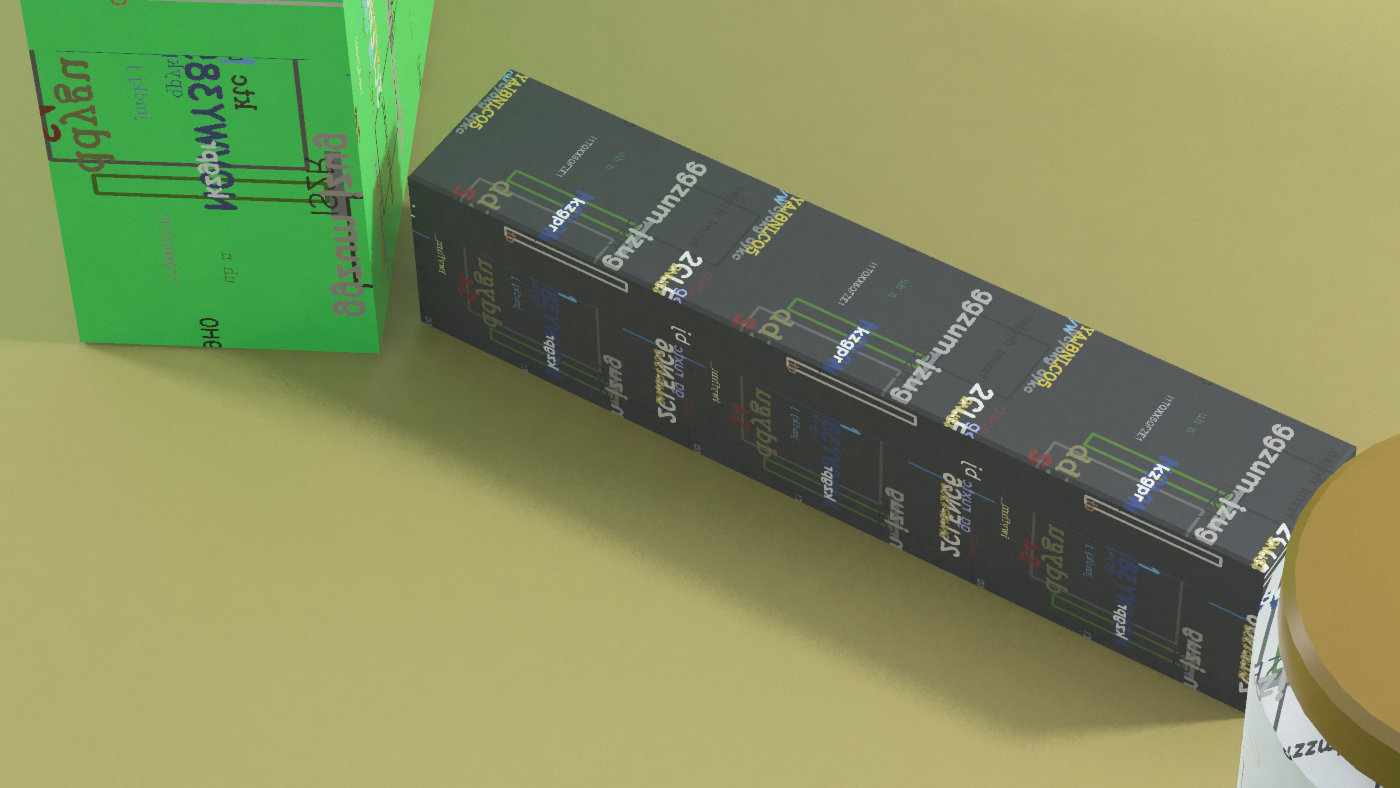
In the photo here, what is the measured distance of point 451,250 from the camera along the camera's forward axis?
3.114 ft

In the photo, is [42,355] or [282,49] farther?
[42,355]

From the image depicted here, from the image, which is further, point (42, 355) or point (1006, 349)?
point (42, 355)

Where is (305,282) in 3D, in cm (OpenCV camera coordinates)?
(-8.1, -2.3, 95.3)

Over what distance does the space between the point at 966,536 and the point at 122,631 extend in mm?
168

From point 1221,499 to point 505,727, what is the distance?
14.5 centimetres

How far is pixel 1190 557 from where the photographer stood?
87.8cm

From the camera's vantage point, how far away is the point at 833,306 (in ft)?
3.00

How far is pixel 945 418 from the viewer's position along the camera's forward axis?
894 millimetres

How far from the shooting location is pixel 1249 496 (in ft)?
2.89

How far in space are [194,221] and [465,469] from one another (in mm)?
74

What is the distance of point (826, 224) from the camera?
92.9cm

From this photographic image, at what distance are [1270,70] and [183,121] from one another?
248 mm

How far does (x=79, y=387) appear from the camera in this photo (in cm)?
96.4

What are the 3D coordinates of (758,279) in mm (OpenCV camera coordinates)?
(12, -23, 919)

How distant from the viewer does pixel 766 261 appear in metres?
0.92

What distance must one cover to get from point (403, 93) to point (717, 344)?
0.365ft

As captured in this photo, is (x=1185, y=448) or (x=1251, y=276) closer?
(x=1185, y=448)

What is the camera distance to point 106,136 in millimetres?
924

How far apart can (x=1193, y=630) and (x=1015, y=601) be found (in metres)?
0.04

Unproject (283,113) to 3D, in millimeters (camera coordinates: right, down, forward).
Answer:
(-82, -55, 916)
